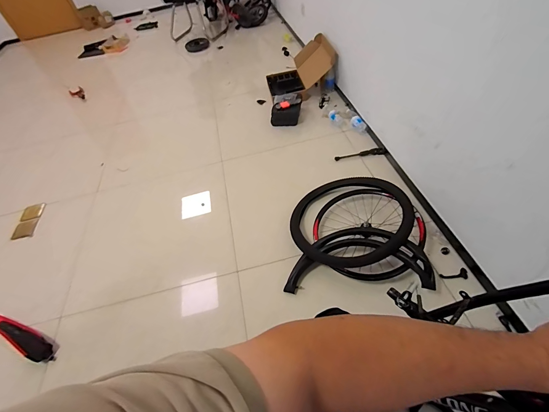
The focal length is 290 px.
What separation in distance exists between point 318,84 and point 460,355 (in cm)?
223.5

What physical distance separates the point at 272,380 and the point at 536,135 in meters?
0.957

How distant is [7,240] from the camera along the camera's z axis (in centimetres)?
162.2

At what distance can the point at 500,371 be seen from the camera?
0.858ft

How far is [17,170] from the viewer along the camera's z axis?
2.113 metres

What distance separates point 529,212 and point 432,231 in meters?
0.429

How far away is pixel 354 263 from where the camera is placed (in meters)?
1.134

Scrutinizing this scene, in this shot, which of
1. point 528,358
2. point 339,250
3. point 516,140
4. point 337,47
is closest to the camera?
point 528,358

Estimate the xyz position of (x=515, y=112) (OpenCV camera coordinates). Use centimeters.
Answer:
(69.7, -27.0, 82.7)

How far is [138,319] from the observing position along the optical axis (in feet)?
4.010

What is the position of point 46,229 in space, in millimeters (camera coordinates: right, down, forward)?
(-1319, 133, 1652)

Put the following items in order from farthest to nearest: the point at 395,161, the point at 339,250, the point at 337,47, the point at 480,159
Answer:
the point at 337,47
the point at 395,161
the point at 339,250
the point at 480,159

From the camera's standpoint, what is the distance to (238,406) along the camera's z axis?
7.77 inches

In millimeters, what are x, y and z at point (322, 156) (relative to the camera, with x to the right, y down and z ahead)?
(284, -288, 1682)

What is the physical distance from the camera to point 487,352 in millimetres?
269

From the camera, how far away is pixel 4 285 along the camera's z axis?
4.911ft

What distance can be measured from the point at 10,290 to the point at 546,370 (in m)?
2.052

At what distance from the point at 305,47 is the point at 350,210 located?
1.544m

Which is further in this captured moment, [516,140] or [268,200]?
[268,200]

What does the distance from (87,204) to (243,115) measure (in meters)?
1.149

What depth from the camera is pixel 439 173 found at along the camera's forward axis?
3.993 feet

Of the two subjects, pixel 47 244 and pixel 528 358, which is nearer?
pixel 528 358

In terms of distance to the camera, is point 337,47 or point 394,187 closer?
point 394,187
